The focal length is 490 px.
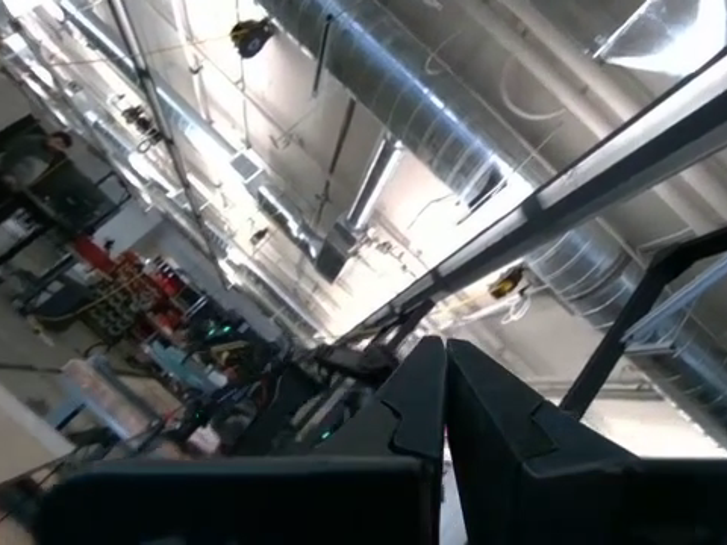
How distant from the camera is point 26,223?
4747mm

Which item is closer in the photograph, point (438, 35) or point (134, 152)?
point (438, 35)

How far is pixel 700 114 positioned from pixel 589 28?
84.5cm

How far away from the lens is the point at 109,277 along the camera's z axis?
497.9cm

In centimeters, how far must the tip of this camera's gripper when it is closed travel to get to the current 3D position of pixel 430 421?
4.4

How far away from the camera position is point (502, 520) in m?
0.07

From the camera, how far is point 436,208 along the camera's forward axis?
3683 millimetres

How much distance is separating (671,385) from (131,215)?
4979mm

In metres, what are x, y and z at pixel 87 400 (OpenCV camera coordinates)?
(-0.922, 0.430, 1.720)

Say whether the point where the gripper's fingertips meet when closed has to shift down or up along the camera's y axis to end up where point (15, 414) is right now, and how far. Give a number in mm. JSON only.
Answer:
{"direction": "down", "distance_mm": 122}

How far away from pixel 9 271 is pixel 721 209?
5.42 meters

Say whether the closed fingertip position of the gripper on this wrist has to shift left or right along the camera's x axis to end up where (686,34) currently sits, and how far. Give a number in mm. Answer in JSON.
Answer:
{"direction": "right", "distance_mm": 1032}

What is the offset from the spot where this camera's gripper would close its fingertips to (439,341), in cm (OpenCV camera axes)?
(-0.4, -0.6, -0.6)

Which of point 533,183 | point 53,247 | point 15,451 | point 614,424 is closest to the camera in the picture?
point 15,451

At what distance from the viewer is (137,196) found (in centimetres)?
526.5

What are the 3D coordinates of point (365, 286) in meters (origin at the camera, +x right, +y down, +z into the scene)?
(0.039, 0.154, 5.297)

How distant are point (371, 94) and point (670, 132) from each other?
181.1cm

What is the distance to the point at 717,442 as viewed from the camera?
8.878 ft

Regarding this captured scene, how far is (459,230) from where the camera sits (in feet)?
11.58

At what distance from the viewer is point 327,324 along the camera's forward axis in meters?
5.48

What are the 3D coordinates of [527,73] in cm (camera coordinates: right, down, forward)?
(82.1, -99.3, 237.8)

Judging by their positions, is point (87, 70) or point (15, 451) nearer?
point (15, 451)

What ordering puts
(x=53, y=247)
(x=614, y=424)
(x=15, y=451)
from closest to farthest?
(x=15, y=451) < (x=614, y=424) < (x=53, y=247)

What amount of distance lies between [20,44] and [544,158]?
205.94 inches

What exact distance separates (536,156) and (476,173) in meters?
0.34

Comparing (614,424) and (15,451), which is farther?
(614,424)

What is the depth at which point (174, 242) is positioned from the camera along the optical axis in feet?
17.61
